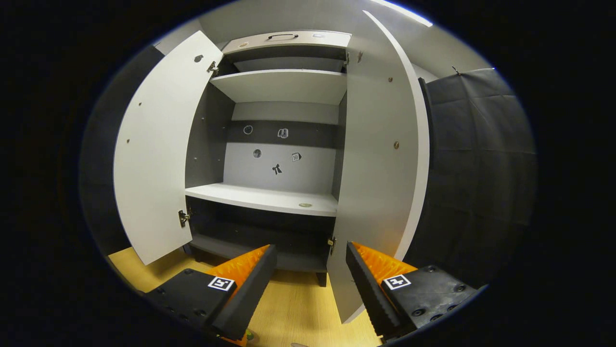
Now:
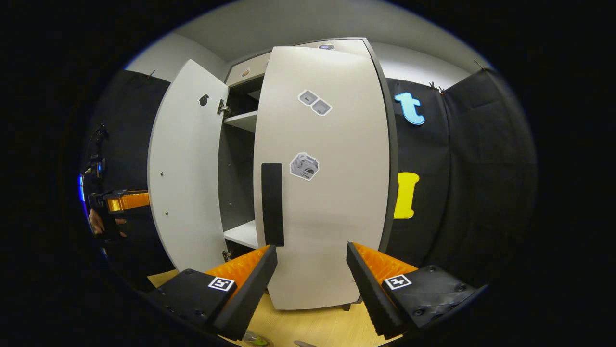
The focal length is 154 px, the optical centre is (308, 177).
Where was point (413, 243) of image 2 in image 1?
hidden
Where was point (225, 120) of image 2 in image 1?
[211, 78]
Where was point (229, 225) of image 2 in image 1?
[192, 181]
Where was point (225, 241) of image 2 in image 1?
[185, 198]
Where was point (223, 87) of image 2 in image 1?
[218, 53]
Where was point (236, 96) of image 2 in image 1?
[224, 63]
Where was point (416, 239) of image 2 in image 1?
hidden
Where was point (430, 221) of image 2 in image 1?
hidden
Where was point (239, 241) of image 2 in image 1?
[201, 196]
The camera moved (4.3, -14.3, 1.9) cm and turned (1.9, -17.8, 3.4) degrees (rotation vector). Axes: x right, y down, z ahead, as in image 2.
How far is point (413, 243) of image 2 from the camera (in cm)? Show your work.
Same point in image 1: hidden, so can't triangulate
Estimated depth ≈ 75.6 cm
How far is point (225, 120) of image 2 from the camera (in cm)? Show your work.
Same point in image 1: (211, 78)
Lens distortion: too large to triangulate
Estimated depth ≈ 44.1 cm
